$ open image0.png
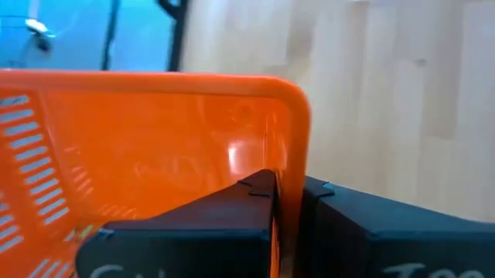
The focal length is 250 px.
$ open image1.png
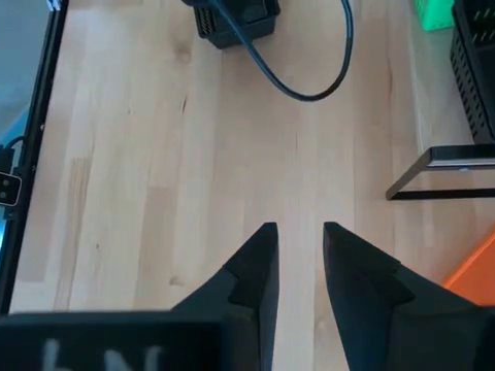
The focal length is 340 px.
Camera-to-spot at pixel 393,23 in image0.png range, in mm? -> About 448mm.
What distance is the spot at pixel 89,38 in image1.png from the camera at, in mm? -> About 562mm.
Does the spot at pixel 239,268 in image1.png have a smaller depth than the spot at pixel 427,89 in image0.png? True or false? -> True.
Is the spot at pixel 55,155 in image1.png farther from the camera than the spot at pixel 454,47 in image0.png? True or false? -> True.
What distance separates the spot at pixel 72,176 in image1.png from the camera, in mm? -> About 512mm.
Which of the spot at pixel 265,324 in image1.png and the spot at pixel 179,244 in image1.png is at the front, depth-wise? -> The spot at pixel 265,324 in image1.png.
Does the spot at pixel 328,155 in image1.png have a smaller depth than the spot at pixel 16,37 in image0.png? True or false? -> True.
